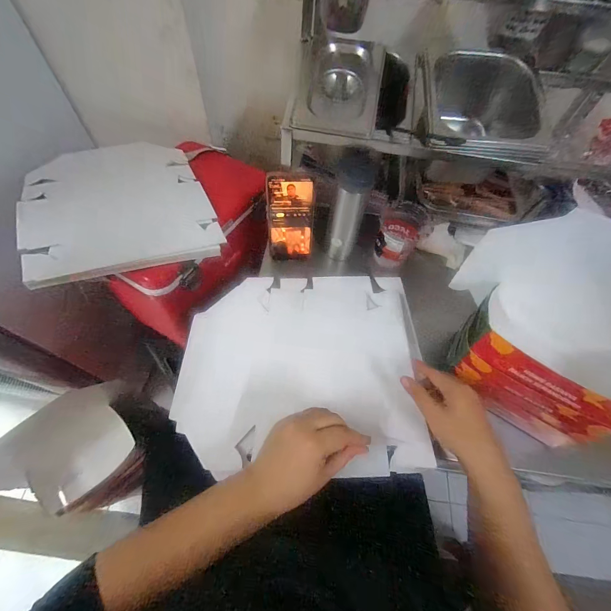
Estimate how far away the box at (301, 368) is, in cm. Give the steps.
Edge pixels: (170, 418), (423, 418)
Real size across the line of sight ≈ 38.5 cm
Apparent size = 423 - 170 = 253 px
Focal length ≈ 300 px
Depth = focal length × real size / apparent size = 300 × 38.5 / 253 = 45.7 cm
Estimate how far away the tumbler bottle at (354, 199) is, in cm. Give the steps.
Edge pixels: (361, 150), (338, 261)
Real size across the line of sight ≈ 19.5 cm
Apparent size = √((361 - 338)² + (261 - 150)²) = 113 px
Depth = focal length × real size / apparent size = 300 × 19.5 / 113 = 51.8 cm
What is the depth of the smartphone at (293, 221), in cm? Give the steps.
Edge pixels: (287, 172), (287, 259)
Real size across the line of sight ≈ 14.8 cm
Apparent size = 259 - 172 = 87 px
Depth = focal length × real size / apparent size = 300 × 14.8 / 87 = 51.0 cm
